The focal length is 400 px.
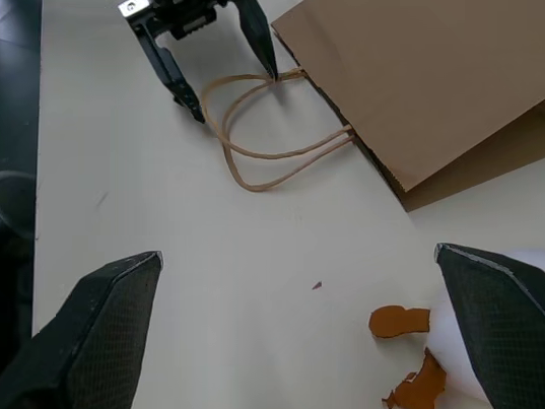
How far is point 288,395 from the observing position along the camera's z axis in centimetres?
19.1

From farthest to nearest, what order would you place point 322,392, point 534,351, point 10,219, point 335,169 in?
point 10,219, point 335,169, point 322,392, point 534,351

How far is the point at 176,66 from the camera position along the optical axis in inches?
10.34

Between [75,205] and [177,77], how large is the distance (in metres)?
0.107

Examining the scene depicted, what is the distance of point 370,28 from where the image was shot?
11.62 inches

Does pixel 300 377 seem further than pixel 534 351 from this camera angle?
Yes

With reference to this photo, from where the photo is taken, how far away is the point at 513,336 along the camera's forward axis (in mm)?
73

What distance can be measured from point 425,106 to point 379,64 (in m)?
0.051

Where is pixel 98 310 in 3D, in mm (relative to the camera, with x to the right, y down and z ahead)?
(-29, 18, 65)

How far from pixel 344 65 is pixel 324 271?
0.155 m

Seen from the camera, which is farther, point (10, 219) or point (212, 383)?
point (10, 219)

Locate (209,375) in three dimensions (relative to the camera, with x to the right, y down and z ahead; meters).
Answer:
(-0.032, 0.086, 0.197)

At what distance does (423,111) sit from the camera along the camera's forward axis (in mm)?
249

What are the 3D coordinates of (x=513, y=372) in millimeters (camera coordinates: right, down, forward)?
(44, 31, 72)

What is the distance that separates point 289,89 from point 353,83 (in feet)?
0.159

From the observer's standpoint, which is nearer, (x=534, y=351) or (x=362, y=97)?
(x=534, y=351)

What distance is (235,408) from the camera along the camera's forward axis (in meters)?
0.188

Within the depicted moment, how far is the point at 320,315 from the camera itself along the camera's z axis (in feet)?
0.698

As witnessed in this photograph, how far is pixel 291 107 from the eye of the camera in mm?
295

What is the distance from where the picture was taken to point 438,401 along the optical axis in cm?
18.7

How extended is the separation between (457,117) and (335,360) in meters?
0.155

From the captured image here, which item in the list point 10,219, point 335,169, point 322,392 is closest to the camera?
point 322,392

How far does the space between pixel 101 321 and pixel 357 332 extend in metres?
0.166
